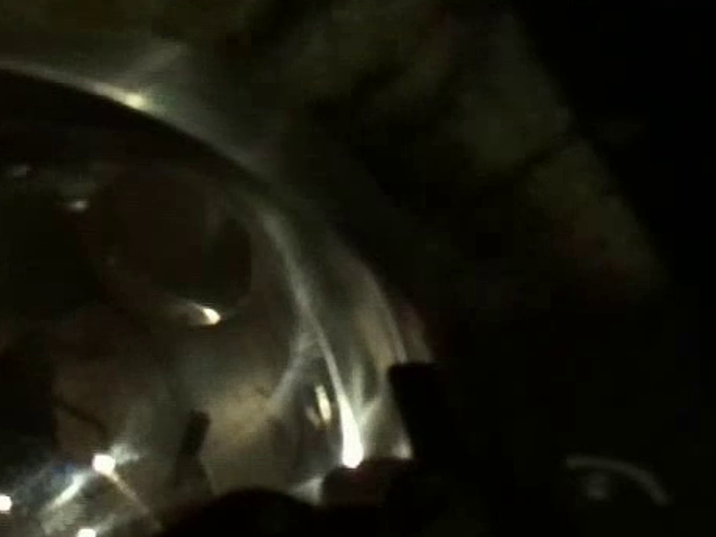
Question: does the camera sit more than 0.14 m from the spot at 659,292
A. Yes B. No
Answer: A

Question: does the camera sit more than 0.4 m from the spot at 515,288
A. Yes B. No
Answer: B

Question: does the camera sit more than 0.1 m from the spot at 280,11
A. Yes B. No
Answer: A

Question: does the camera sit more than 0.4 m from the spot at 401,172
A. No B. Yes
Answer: A

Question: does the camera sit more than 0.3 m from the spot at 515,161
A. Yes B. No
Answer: B

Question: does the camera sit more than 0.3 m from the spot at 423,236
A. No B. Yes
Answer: A

